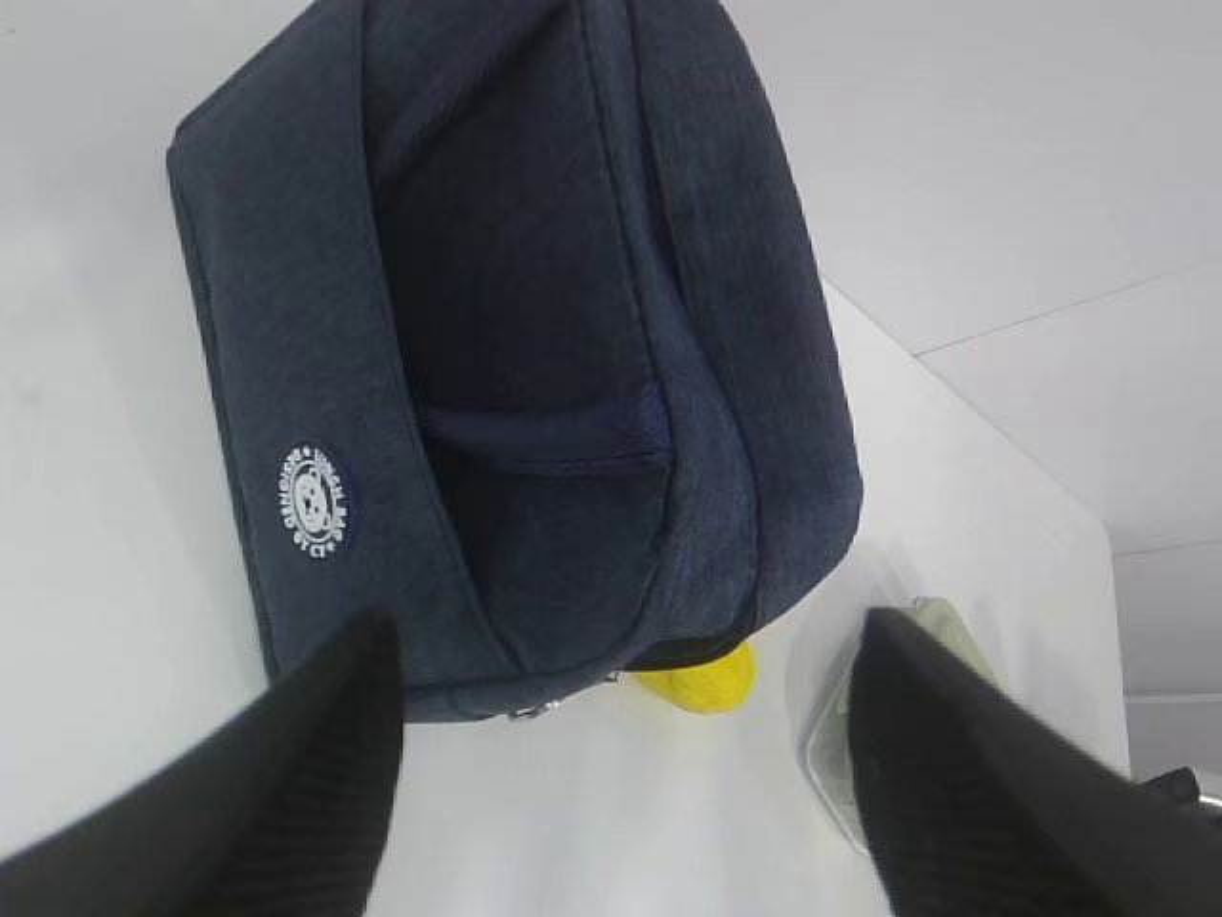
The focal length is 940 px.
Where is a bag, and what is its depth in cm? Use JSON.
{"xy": [537, 325], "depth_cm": 23.3}
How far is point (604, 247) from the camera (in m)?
0.22
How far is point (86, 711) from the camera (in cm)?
29.0
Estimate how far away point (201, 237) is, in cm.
33.3
